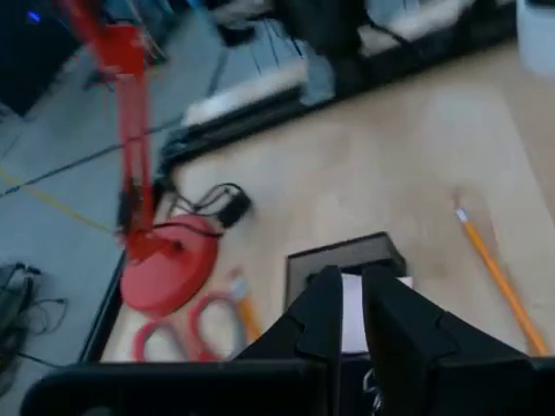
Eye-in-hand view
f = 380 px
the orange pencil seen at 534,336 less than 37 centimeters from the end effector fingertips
yes
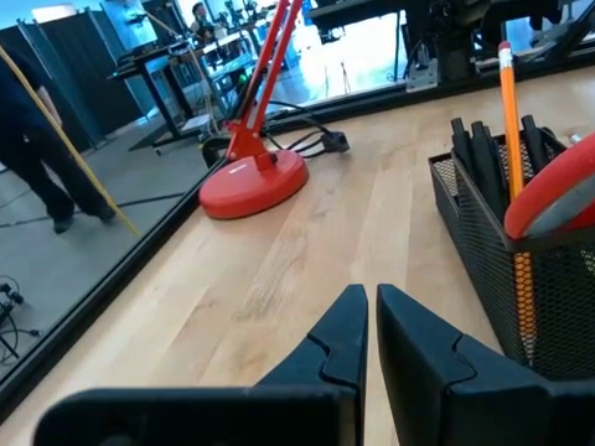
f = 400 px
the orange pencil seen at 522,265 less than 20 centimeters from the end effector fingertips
yes
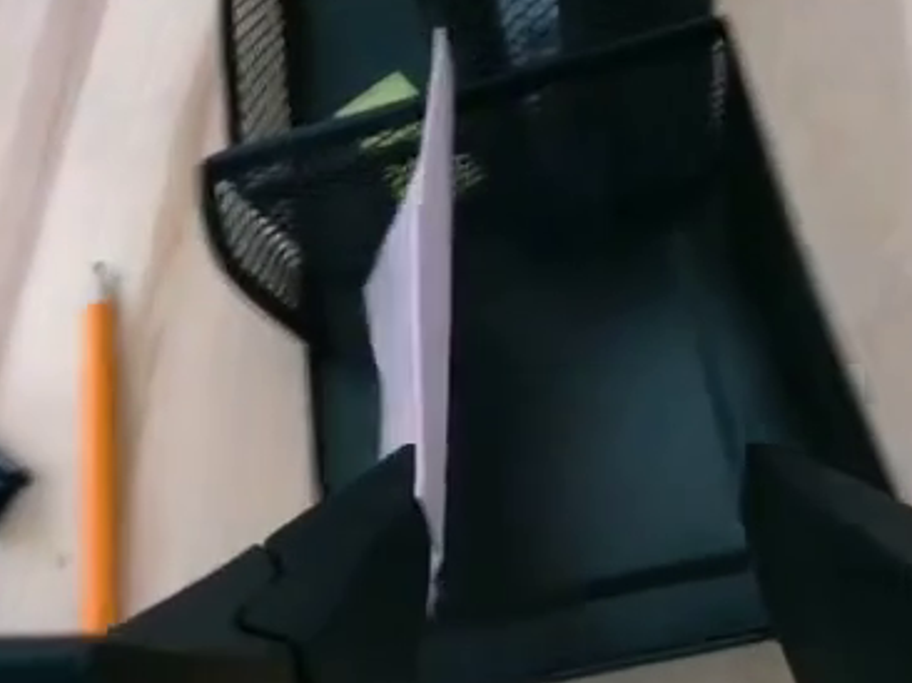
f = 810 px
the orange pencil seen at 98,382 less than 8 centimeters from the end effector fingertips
no
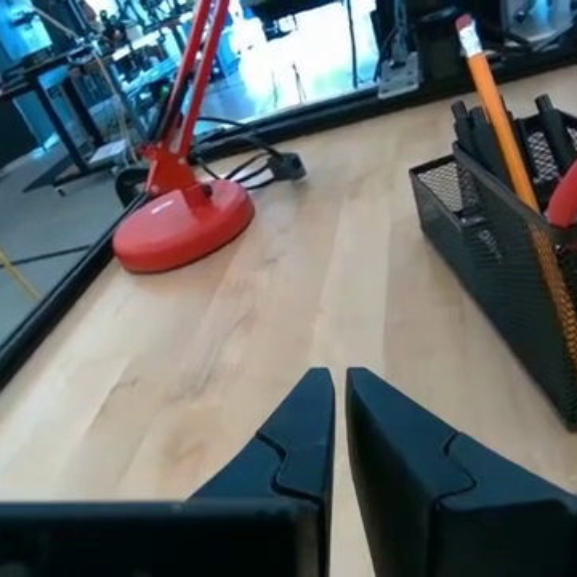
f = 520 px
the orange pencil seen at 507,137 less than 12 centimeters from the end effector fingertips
no
